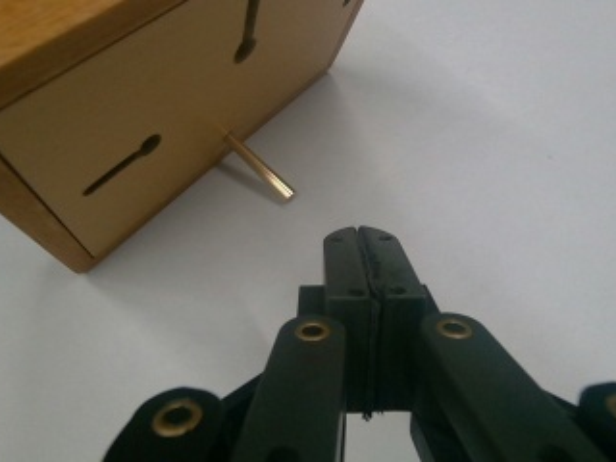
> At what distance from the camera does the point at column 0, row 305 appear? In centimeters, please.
16.9
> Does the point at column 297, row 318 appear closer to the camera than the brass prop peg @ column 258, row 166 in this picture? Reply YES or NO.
YES
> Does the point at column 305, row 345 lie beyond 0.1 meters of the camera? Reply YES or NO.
NO
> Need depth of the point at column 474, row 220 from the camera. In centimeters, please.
18.0
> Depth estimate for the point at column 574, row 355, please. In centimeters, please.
14.8
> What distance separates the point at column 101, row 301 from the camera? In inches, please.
6.6
